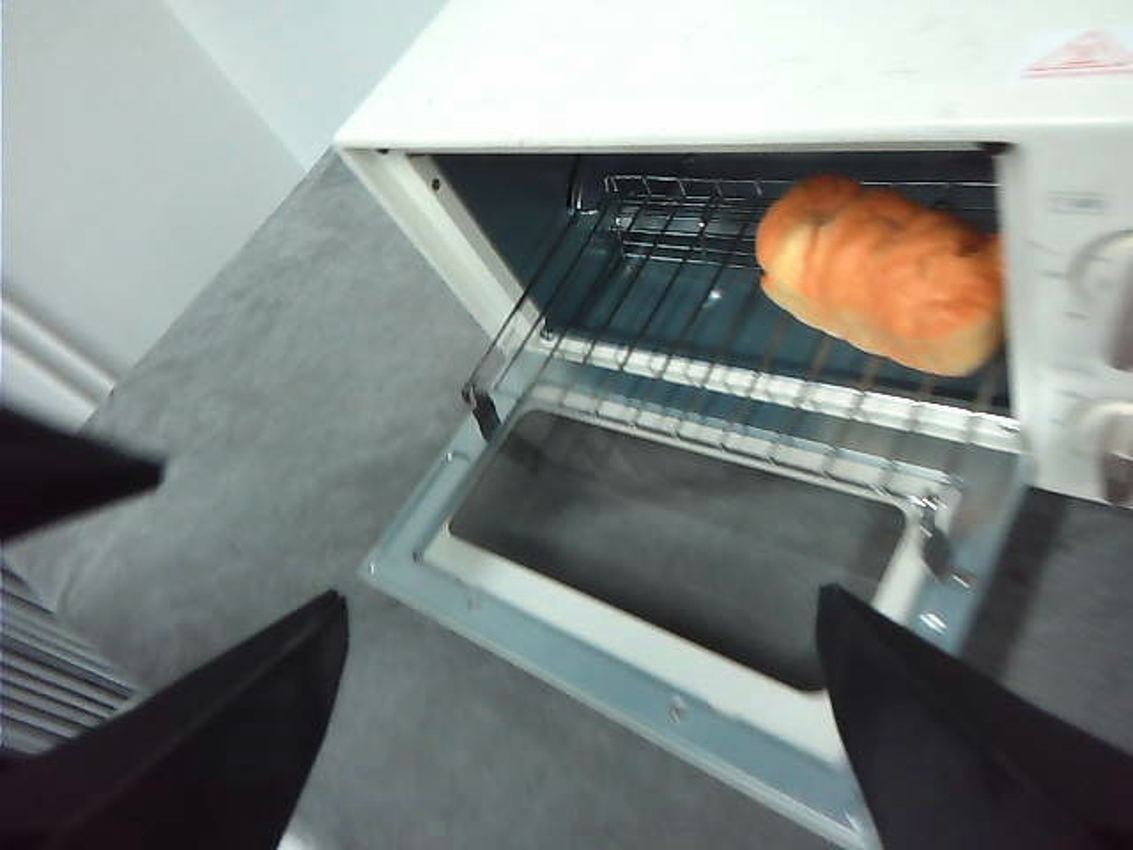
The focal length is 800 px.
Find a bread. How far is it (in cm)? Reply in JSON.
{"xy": [887, 273], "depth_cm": 28.7}
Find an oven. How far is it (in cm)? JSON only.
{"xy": [675, 459], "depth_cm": 44.5}
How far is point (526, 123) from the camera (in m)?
0.306
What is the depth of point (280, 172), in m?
1.597
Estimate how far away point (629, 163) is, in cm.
46.8
